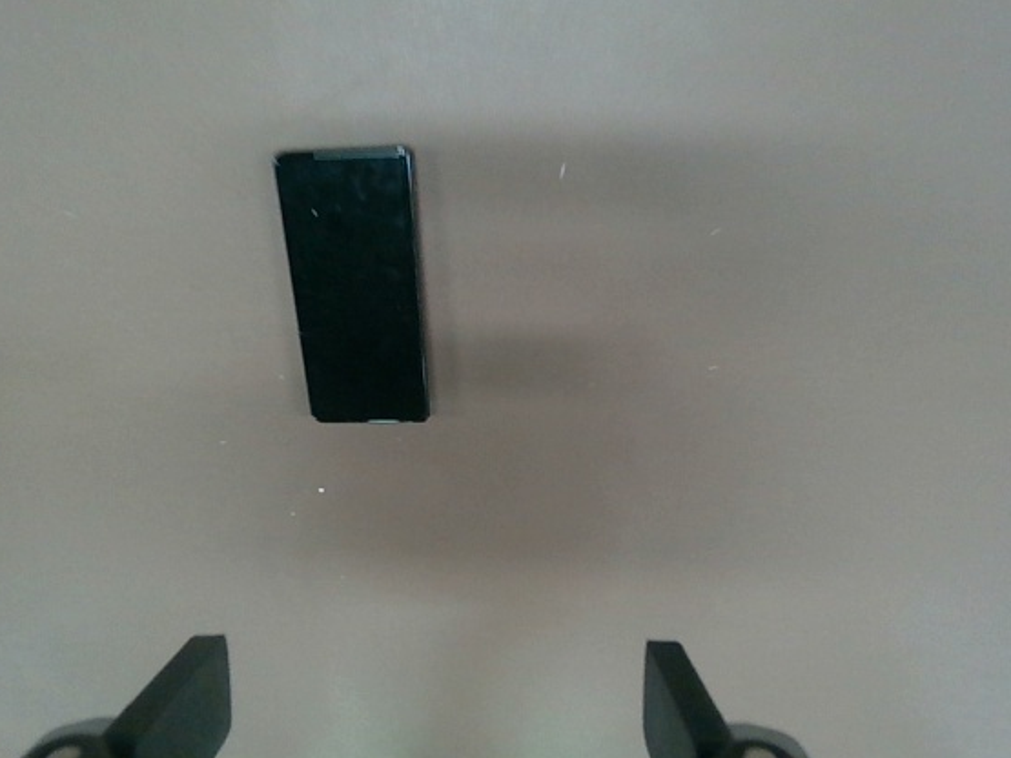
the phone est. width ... 7.1 cm
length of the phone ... 15.7 cm
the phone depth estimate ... 37.4 cm
